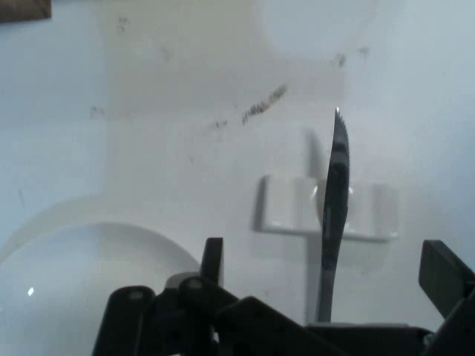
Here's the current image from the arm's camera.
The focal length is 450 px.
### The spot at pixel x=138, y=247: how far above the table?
0.017 m

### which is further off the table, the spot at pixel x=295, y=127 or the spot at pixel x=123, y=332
The spot at pixel x=123, y=332

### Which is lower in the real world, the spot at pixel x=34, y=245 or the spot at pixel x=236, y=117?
The spot at pixel x=236, y=117

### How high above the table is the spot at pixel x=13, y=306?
0.020 m

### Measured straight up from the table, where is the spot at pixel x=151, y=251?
0.017 m

